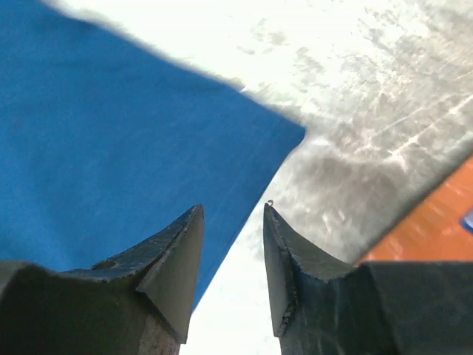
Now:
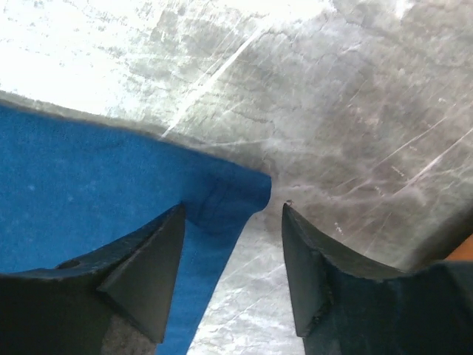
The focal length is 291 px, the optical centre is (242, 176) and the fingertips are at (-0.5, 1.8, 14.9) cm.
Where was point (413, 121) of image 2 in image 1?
[400, 107]
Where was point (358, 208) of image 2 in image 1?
[359, 166]
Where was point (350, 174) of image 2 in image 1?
[356, 139]
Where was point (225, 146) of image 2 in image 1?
[278, 105]
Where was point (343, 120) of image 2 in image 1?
[355, 99]
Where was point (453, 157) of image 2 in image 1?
[426, 138]
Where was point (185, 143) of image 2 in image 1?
[254, 98]
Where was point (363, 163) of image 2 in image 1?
[365, 131]
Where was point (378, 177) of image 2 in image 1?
[375, 144]
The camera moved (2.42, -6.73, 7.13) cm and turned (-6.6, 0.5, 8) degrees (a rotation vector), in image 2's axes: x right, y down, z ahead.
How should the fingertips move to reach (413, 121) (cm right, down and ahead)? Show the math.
Same point in image 1: (400, 107)
Lens distortion: small
Corrected for the turn = (400, 107) rotated by (6.6, -0.5, -8) degrees = (389, 49)
Disparity in y = 49 - 121 = -72 px
Pixels from centre = 49 - 176 = -127 px
Depth = (focal length × move down - pixels from centre × move ahead) / disparity = (291 × (-6.73) - (-127) × 7.13) / (-72) = (-1958.43 - (-905.51)) / (-72) = -1052.92 / (-72) = 14.6 cm
Right of the camera = (x - centre x) × depth / focal length = (413 - 242) × 14.6 / 291 = 8.6 cm
Down from the camera = (y - centre y) × depth / focal length = (121 - 176) × 14.6 / 291 = -2.8 cm
From the fingertips = (right, down, depth) - fingertips = (8.6, -2.8, 14.6) - (-0.5, 1.8, 14.9) = (9.1, -4.6, -0.3) cm
If I closed now, would that point be between the fingertips? no
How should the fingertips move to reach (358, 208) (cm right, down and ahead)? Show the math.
Same point in image 1: (359, 166)
Lens distortion: small
Corrected for the turn = (359, 166) rotated by (6.6, -0.5, -8) degrees = (353, 116)
Disparity in y = 116 - 208 = -92 px
Pixels from centre = 116 - 176 = -60 px
Depth = (focal length × move down - pixels from centre × move ahead) / disparity = (291 × (-6.73) - (-60) × 7.13) / (-92) = (-1958.43 - (-427.8)) / (-92) = -1530.63 / (-92) = 16.6 cm
Right of the camera = (x - centre x) × depth / focal length = (358 - 242) × 16.6 / 291 = 6.6 cm
Down from the camera = (y - centre y) × depth / focal length = (208 - 176) × 16.6 / 291 = 1.8 cm
From the fingertips = (right, down, depth) - fingertips = (6.6, 1.8, 16.6) - (-0.5, 1.8, 14.9) = (7.1, 0.0, 1.7) cm
If I closed now, would that point be between the fingertips? no
